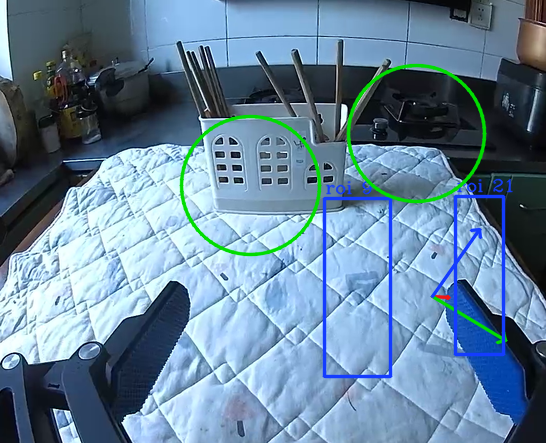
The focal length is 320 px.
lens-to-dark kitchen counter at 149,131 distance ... 881 millimetres
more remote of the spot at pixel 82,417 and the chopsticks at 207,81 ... The chopsticks at 207,81
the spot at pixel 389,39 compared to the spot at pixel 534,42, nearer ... The spot at pixel 534,42
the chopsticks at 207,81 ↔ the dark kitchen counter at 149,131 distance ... 552 millimetres
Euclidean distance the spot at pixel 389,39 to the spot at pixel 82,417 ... 1224 millimetres
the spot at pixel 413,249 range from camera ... 377 millimetres
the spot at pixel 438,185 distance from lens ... 500 millimetres
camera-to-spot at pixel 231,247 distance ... 406 millimetres
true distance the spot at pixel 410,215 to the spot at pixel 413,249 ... 77 millimetres
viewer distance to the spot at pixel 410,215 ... 436 millimetres
